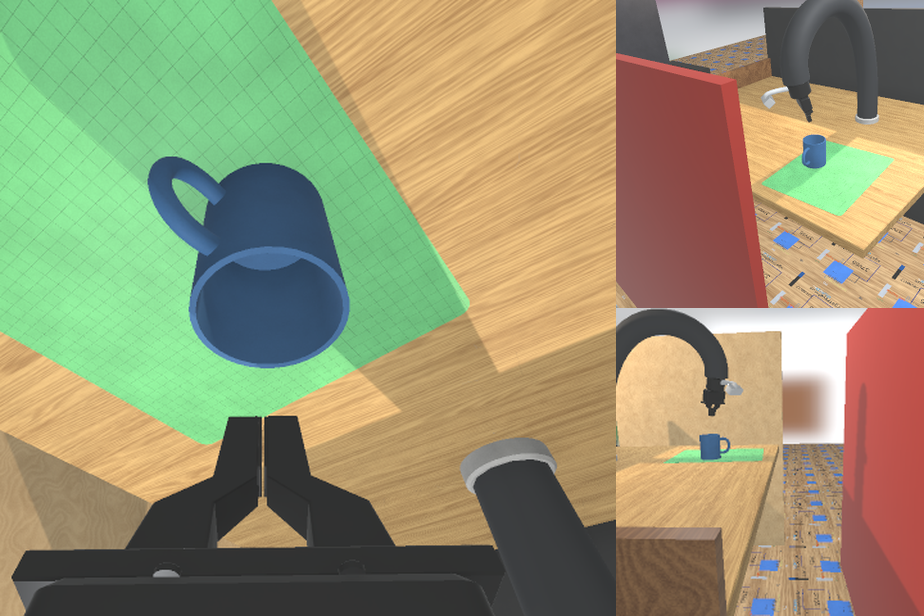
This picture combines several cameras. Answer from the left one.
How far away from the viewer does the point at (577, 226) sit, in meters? 0.277
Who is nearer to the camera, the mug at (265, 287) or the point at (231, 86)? point at (231, 86)
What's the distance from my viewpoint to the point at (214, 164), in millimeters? 224
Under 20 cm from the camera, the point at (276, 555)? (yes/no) Yes.
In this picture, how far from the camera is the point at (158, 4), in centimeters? 17.6
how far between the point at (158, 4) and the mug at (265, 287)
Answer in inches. 5.8
